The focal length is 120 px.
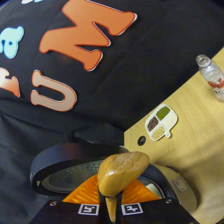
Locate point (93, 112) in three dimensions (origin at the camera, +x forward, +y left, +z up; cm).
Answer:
(67.2, 10.3, 0.0)

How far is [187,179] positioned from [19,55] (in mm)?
904

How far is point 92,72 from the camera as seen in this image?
50.0cm

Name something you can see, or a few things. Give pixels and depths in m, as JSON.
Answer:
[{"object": "wooden spoon", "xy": [121, 172], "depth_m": 0.081}]

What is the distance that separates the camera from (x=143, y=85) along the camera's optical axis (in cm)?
53.3

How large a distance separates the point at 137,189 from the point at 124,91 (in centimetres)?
51.9

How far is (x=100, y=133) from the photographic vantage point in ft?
2.549

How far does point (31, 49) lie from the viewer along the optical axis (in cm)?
39.8

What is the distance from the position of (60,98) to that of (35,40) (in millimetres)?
380

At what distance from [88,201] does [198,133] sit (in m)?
0.391

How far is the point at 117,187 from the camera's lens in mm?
83

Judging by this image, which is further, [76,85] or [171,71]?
[76,85]

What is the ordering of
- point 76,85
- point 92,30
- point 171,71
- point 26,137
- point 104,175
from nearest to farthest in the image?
point 104,175 < point 92,30 < point 171,71 < point 76,85 < point 26,137

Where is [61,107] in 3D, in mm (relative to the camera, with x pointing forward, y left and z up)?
(646, 289, 32)

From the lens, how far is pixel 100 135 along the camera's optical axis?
0.782m

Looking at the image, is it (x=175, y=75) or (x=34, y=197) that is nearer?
(x=175, y=75)

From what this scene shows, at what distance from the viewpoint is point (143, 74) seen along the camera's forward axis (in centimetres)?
49.1

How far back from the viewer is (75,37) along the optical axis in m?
0.375
